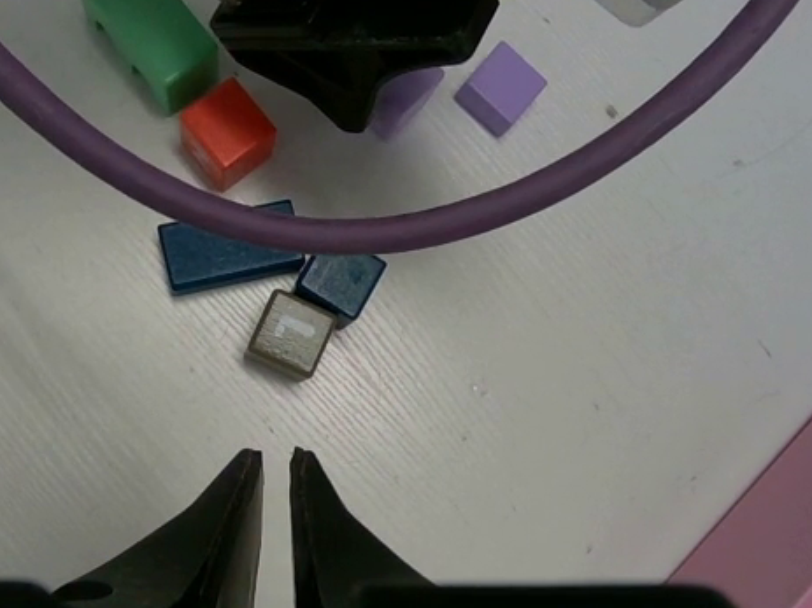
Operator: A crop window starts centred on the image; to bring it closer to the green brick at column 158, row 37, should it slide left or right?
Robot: Left
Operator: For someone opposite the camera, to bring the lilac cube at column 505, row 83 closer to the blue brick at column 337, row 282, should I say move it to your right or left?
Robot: Right
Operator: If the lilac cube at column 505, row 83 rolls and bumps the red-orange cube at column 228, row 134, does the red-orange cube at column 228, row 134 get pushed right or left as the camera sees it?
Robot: Left
